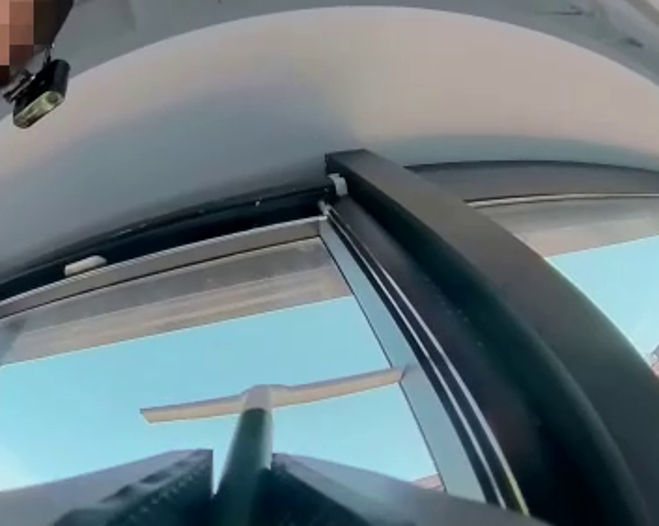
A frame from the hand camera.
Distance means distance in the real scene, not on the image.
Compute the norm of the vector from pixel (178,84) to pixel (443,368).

20.2 inches

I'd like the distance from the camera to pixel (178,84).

15.3 inches

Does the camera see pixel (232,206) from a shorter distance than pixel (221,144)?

yep

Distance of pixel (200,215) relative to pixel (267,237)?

5.0 inches

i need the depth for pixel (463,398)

6.8 inches

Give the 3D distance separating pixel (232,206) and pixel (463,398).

13.9 inches

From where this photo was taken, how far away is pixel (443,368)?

7.7 inches

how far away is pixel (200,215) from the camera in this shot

14.9 inches

